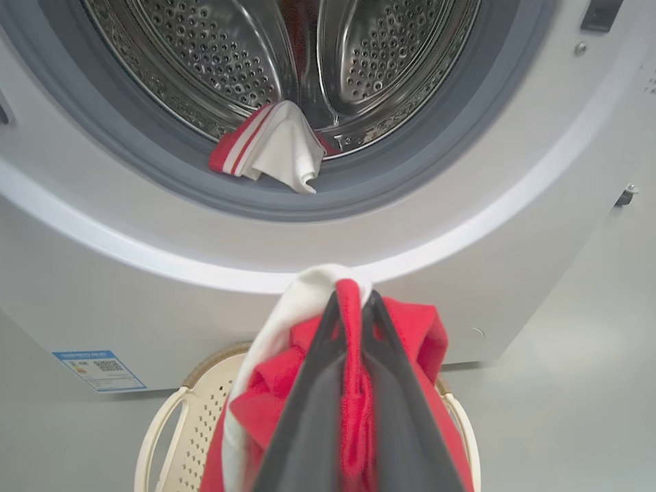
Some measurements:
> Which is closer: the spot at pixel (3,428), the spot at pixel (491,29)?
the spot at pixel (491,29)
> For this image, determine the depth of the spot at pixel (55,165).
about 26.1 cm
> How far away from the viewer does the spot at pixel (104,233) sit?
about 29.5 cm
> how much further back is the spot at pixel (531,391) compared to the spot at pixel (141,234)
about 24.4 cm
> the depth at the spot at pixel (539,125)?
about 24.9 cm
